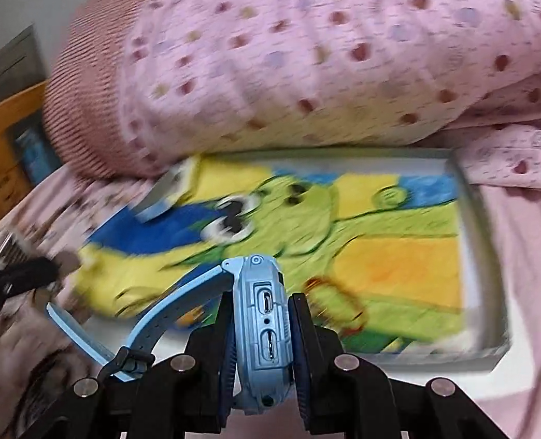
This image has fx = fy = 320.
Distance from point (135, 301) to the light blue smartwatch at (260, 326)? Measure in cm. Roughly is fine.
21

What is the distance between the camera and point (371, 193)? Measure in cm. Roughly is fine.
33

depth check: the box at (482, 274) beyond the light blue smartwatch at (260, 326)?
Yes

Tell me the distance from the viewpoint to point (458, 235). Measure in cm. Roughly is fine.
26

